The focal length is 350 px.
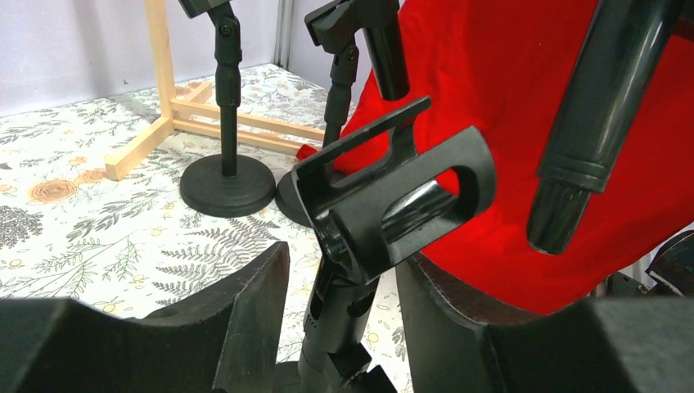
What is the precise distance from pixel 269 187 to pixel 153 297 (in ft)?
0.57

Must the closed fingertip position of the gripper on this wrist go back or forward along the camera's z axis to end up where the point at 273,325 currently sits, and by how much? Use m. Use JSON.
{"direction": "back", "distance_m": 0.037}

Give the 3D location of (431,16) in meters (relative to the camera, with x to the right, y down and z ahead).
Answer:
(0.109, -0.240, 0.457)

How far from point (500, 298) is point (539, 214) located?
0.22 metres

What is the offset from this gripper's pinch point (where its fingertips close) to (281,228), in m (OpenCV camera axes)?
(-0.072, 0.012, 0.244)

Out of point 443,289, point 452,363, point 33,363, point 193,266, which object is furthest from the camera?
point 193,266

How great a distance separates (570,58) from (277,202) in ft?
1.23

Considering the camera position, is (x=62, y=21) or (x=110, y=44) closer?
(x=62, y=21)

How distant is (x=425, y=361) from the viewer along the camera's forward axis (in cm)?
9.2

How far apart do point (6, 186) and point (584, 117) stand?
1.663 ft

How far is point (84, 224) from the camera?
0.34m

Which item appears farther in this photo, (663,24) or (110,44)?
(110,44)

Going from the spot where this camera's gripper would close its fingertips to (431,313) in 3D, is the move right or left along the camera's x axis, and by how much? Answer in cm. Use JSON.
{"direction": "right", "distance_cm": 2.2}

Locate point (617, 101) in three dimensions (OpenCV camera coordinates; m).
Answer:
(0.121, -0.044, 0.157)

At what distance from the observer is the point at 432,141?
0.47 metres

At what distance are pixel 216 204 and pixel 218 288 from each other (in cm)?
31.3

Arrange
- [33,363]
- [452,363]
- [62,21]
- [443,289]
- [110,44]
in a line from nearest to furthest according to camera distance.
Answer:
[33,363] → [452,363] → [443,289] → [62,21] → [110,44]

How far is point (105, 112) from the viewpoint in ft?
1.66

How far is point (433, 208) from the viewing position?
3.93 inches

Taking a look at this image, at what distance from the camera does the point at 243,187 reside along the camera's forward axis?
1.334 feet

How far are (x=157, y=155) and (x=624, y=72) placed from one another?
0.47m

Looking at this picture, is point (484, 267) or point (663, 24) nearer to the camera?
point (663, 24)

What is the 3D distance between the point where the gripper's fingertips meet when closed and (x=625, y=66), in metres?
0.15

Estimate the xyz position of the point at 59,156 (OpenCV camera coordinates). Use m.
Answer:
(-0.343, -0.051, 0.412)

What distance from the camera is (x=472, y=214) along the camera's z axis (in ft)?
0.32

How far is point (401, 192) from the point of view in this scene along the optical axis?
84 millimetres

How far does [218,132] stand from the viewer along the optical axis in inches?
19.66
